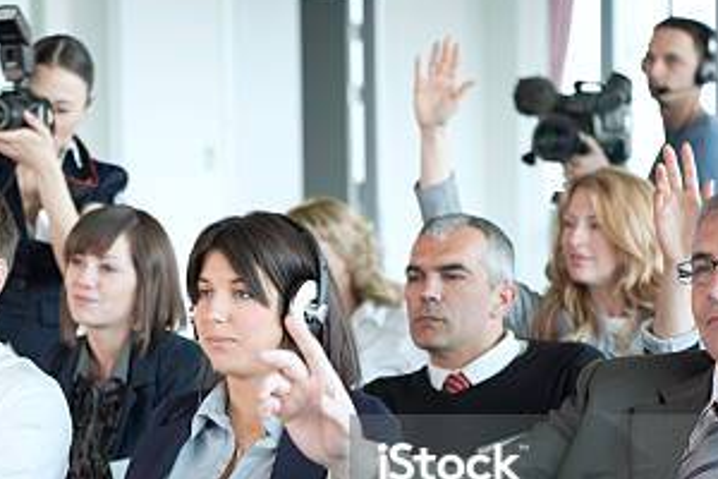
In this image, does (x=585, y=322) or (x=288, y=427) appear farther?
(x=585, y=322)

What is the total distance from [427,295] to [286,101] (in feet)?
30.9

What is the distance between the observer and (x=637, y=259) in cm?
486

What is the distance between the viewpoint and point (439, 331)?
14.2ft

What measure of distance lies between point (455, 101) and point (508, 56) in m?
10.2

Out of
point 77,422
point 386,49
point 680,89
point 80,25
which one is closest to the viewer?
point 77,422

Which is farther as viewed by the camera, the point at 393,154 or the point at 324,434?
the point at 393,154

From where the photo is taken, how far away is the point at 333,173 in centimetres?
1410

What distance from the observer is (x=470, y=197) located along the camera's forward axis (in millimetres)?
15558

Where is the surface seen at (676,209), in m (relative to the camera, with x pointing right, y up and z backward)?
(0.61, 0.06, -3.83)

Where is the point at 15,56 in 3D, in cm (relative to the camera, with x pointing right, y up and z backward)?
(-93, 50, -531)

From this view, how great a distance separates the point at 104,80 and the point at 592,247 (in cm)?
573

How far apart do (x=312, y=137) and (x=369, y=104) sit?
497 mm

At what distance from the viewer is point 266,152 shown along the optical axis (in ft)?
44.2

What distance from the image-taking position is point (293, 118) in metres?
13.8

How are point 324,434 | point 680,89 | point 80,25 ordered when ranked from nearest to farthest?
1. point 324,434
2. point 680,89
3. point 80,25

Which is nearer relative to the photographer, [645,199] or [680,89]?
[645,199]

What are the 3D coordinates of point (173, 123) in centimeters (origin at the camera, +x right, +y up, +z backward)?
(-108, 68, -1150)

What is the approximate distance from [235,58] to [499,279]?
8794 mm

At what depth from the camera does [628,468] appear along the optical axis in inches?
121

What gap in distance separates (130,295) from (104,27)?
587 centimetres

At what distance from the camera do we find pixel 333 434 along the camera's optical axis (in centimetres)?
300

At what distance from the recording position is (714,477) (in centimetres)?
291
